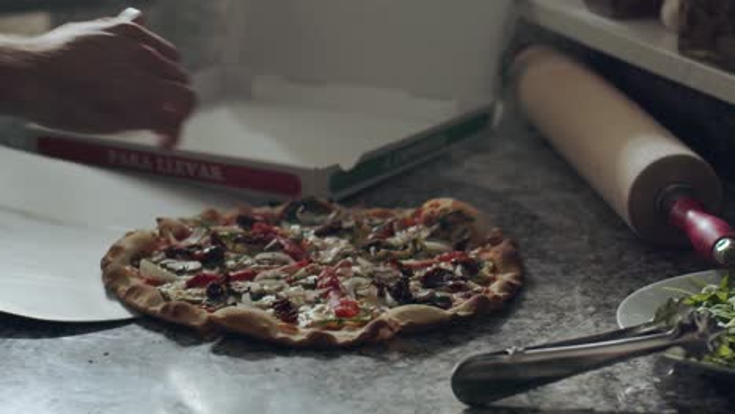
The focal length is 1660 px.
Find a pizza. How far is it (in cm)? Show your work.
Pixel: (316, 270)
Edges: (102, 273), (520, 267)
Size in the image = sqrt((520 - 102)^2 + (273 - 267)^2) = 418 px
Physical size: about 30.7 cm
Depth = focal length * physical size / size in the image = 1660 * 30.7 / 418 = 121.9 cm
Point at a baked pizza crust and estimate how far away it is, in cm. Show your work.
Pixel: (297, 334)
Edges: (118, 297), (520, 284)
Size in the image = sqrt((520 - 118)^2 + (297 - 284)^2) = 402 px
Physical size: about 28.1 cm
Depth = focal length * physical size / size in the image = 1660 * 28.1 / 402 = 116.0 cm
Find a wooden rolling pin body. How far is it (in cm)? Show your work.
Pixel: (611, 143)
Edges: (517, 57), (715, 210)
Size in the image = sqrt((715 - 517)^2 + (210 - 57)^2) = 250 px
Physical size: about 20.3 cm
Depth = focal length * physical size / size in the image = 1660 * 20.3 / 250 = 134.8 cm
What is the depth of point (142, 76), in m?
1.302
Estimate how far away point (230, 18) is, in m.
1.653
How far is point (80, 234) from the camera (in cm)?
129.5
